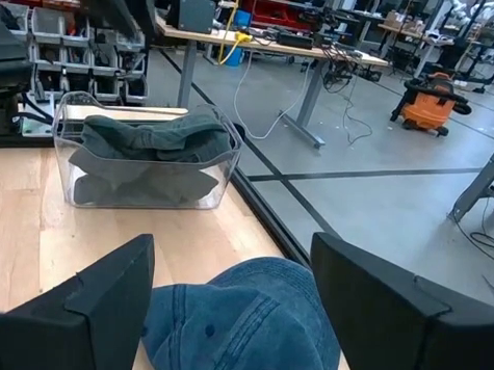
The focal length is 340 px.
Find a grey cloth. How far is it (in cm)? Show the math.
Location: (124, 157)
Opposite edges: (70, 161), (225, 160)
Apparent span = √((225 − 70)² + (161 − 160)²) = 155 px
Physical span ≈ 19.8 cm
Depth = focal length × physical span ÷ apparent span = 340 × 19.8 ÷ 155 = 43.4 cm
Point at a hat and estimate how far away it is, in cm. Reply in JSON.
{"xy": [241, 323], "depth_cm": 28.3}
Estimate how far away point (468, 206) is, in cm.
220.8
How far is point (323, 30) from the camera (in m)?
2.75
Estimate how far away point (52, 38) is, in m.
1.86
